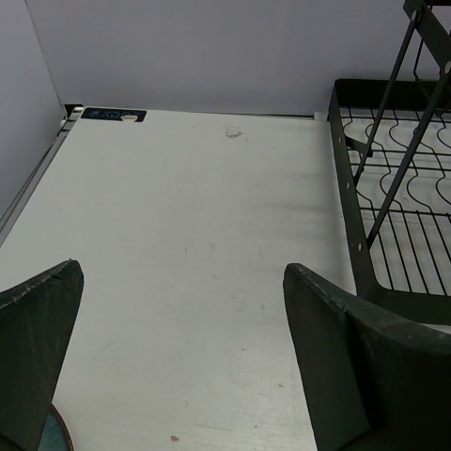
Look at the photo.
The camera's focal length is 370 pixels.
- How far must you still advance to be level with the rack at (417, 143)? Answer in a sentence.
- Depth-wise, along the approach, the rack lies in front of the fingers by 155 millimeters.
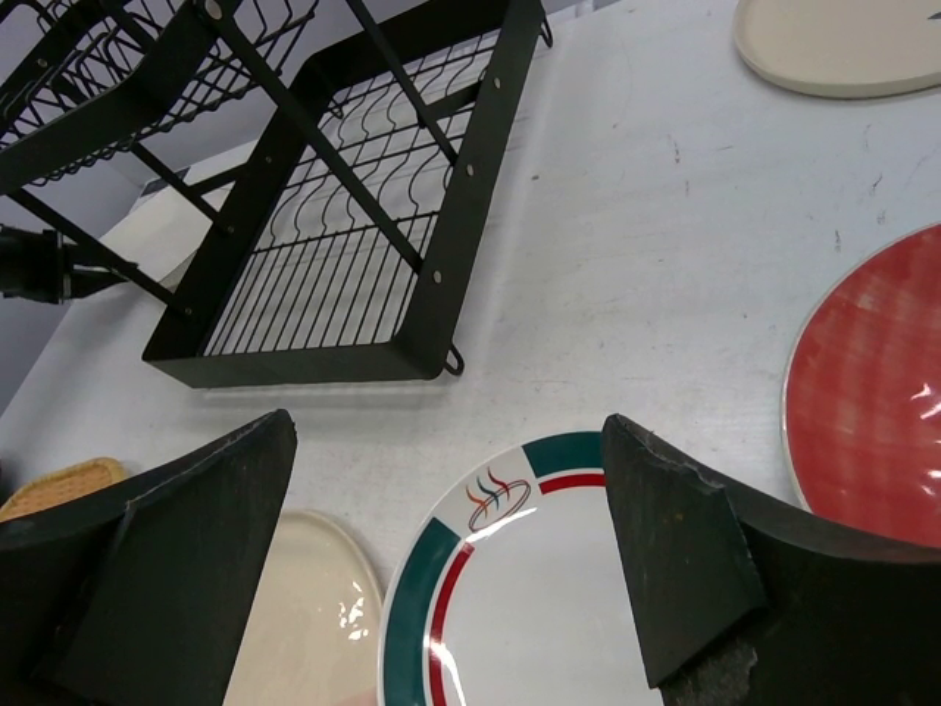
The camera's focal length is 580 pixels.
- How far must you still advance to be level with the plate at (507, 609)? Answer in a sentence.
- Depth-wise, along the approach, the plate at (507, 609) lies in front of the fingers by 6 millimeters.
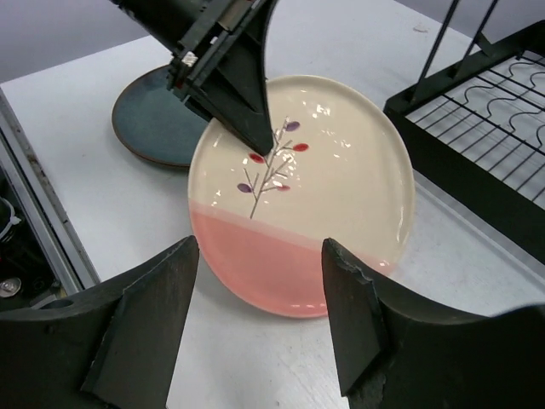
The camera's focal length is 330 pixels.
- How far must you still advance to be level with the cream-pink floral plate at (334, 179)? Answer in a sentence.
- Depth-wise, along the approach, the cream-pink floral plate lies in front of the fingers by 125 millimeters.
